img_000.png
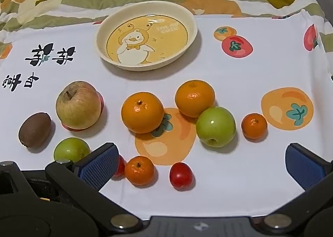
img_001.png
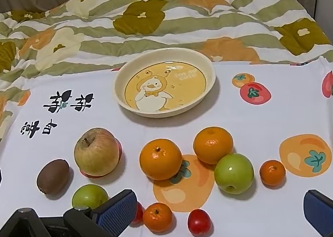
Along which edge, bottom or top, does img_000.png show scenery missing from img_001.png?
bottom
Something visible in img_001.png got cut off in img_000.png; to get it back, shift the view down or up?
up
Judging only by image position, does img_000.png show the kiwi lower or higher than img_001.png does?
higher
